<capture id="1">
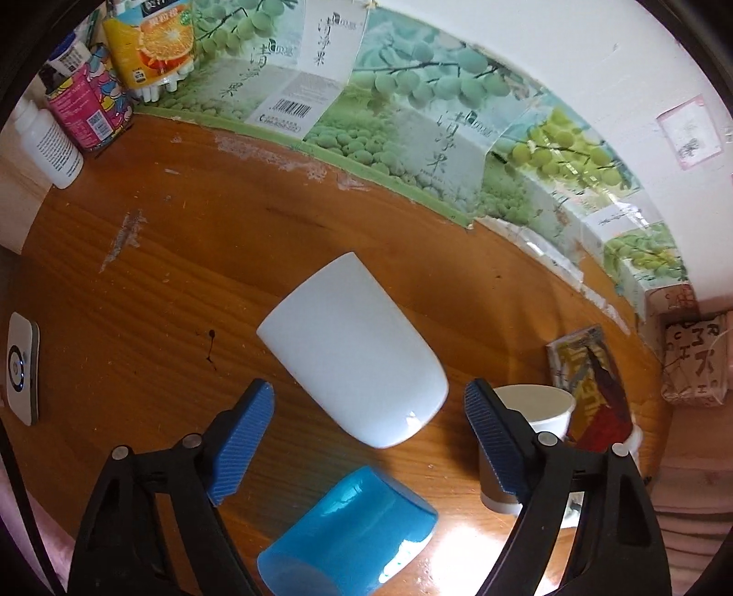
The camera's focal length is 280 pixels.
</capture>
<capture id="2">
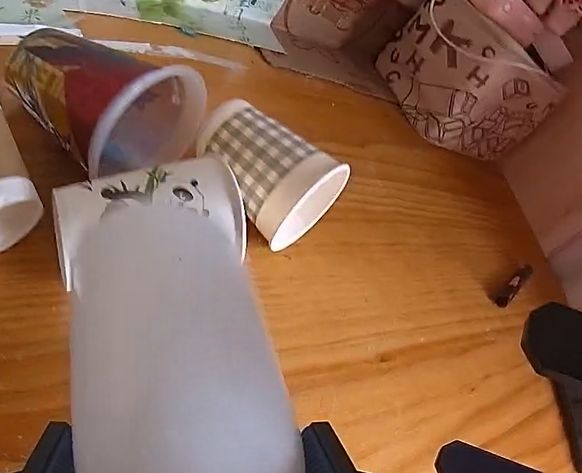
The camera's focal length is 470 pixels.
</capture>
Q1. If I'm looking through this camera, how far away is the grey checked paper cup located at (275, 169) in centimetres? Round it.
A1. 27 centimetres.

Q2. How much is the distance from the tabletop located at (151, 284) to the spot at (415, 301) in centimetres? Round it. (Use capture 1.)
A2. 18 centimetres.

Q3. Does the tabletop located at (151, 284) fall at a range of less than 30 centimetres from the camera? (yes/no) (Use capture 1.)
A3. Yes.

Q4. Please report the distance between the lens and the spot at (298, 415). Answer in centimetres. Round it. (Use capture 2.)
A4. 25 centimetres.

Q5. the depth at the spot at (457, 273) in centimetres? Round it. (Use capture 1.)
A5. 20 centimetres.

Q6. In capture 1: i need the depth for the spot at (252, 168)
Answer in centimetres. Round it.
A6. 18 centimetres.

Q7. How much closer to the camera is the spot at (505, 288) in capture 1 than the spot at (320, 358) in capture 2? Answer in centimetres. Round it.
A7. 7 centimetres.

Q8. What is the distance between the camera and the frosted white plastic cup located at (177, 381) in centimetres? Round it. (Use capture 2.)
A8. 9 centimetres.

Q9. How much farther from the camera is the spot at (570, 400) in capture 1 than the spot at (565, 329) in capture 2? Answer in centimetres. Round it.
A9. 4 centimetres.

